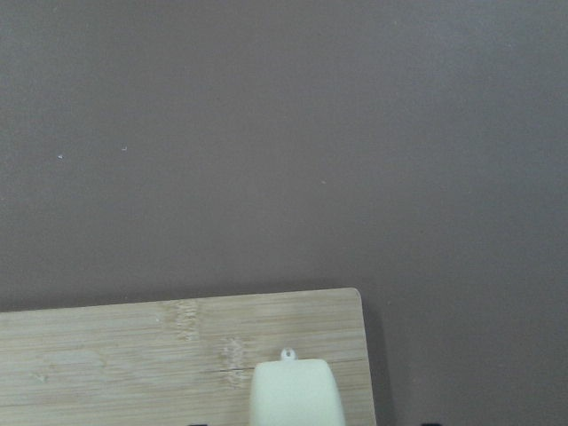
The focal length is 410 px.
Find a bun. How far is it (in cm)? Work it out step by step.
Position in the image: (295, 392)
Edges: (251, 387), (336, 387)
Span in the image = 336 - 251 = 85 px
Physical span: about 3.2 cm
Distance = focal length * physical span / span in the image = 410 * 3.2 / 85 = 15.4 cm
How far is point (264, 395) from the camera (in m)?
0.153
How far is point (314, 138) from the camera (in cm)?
24.3
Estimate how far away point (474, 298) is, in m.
0.223
